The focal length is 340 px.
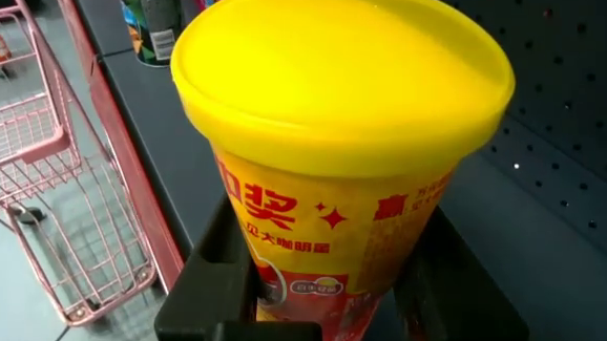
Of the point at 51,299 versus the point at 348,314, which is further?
the point at 51,299

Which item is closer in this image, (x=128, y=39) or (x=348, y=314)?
(x=348, y=314)

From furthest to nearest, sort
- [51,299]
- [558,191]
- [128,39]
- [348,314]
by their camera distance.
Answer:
[51,299] > [128,39] > [558,191] > [348,314]

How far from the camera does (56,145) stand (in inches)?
23.24

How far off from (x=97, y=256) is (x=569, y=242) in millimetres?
1316

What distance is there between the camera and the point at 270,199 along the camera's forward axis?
0.199ft

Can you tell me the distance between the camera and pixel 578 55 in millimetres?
268

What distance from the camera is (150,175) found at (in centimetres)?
31.1

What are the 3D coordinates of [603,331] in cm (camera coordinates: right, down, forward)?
(21.1, 11.3, 25.1)

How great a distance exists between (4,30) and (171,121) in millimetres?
2574

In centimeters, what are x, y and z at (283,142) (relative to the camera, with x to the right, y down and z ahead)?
(-0.3, -0.4, 4.9)

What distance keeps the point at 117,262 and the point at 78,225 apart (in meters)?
0.242

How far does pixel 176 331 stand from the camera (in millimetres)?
67

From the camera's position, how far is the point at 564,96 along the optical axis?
0.282 metres

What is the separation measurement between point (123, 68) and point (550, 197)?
462 millimetres

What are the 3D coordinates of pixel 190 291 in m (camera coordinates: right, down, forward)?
(-0.025, 0.027, 0.075)

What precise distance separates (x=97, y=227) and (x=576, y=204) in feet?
4.518

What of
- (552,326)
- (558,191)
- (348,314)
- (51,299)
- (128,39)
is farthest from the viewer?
(51,299)

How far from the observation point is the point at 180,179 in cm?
30.2

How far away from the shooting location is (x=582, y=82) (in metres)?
0.269

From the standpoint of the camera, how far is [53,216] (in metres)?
1.227

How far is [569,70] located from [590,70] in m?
0.013
